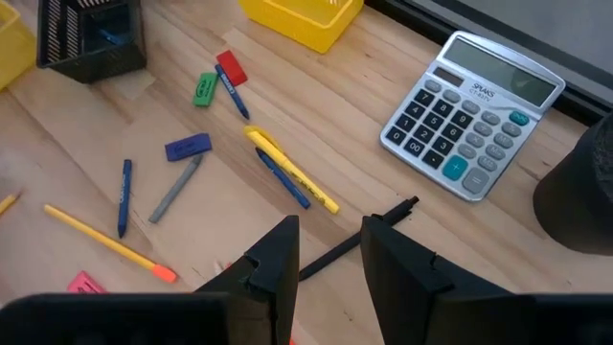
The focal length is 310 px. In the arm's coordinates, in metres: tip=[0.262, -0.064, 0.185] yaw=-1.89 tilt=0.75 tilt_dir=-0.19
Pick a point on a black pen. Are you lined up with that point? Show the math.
Black pen: at (338, 250)
Where the gripper would land, going straight down: (341, 273)
Gap right in the picture ≈ -0.001 m
Gap up in the picture ≈ 0.020 m
Picture right, in the arm's axes = (cos(yaw), sin(yaw)) = (cos(-1.89), sin(-1.89)) = (-0.314, -0.949)
Picture up, in the arm's axes = (-sin(yaw), cos(yaw)) = (0.949, -0.314)
Move = gap right × picture right + gap up × picture up = -0.001 × (-0.314, -0.949) + 0.020 × (0.949, -0.314) = (0.019, -0.005) m
Goal = tip + move = (0.262, -0.064) + (0.019, -0.005) = (0.281, -0.069) m
Length of the move = √(0.019² + (-0.005)²) = 0.01965 m
Lined up (within 0.02 m)? 0.01965 < 0.02, so yes
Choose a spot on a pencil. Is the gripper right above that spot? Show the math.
Pencil: at (106, 242)
Where the gripper would land, going straight down: (341, 273)
Gap right in the picture ≈ -0.237 m
Gap up in the picture ≈ 0.029 m
Picture right, in the arm's axes = (cos(yaw), sin(yaw)) = (cos(-1.89), sin(-1.89)) = (-0.314, -0.949)
Picture up, in the arm's axes = (-sin(yaw), cos(yaw)) = (0.949, -0.314)
Move = gap right × picture right + gap up × picture up = -0.237 × (-0.314, -0.949) + 0.029 × (0.949, -0.314) = (0.102, 0.216) m
Goal = tip + move = (0.262, -0.064) + (0.102, 0.216) = (0.364, 0.152) m
Length of the move = √(0.102² + 0.216²) = 0.239 m
Lined up (within 0.02 m)? 0.239 ≥ 0.02, so no
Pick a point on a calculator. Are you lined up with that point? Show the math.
Calculator: at (474, 115)
Where the gripper would land, going straight down: (341, 273)
Gap right in the picture ≈ 0.141 m
Gap up in the picture ≈ 0.150 m
Picture right, in the arm's axes = (cos(yaw), sin(yaw)) = (cos(-1.89), sin(-1.89)) = (-0.314, -0.949)
Picture up, in the arm's axes = (-sin(yaw), cos(yaw)) = (0.949, -0.314)
Move = gap right × picture right + gap up × picture up = 0.141 × (-0.314, -0.949) + 0.150 × (0.949, -0.314) = (0.098, -0.181) m
Goal = tip + move = (0.262, -0.064) + (0.098, -0.181) = (0.360, -0.245) m
Length of the move = √(0.098² + (-0.181)²) = 0.206 m
Lined up (within 0.02 m)? 0.206 ≥ 0.02, so no
